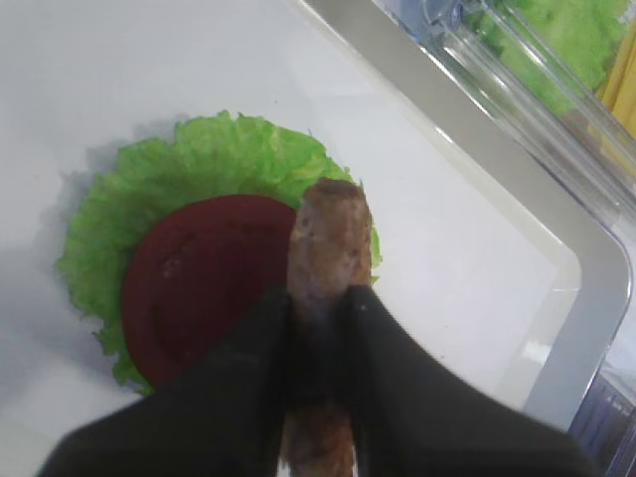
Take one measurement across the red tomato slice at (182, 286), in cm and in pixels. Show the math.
Actual size ≈ 7.2 cm
Opposite edges: (125, 337), (279, 201)
Size in the image = √((279 − 125)² + (337 − 201)²) = 205 px
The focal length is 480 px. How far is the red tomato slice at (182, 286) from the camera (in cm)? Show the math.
Depth = focal length × actual size / size in the image = 480 × 7.2 / 205 = 16.9 cm
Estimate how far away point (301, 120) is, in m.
0.221
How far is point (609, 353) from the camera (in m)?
0.300
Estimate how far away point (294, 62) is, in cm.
22.0
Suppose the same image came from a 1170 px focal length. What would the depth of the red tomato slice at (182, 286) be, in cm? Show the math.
Depth = focal length × actual size / size in the image = 1170 × 7.2 / 205 = 41.1 cm
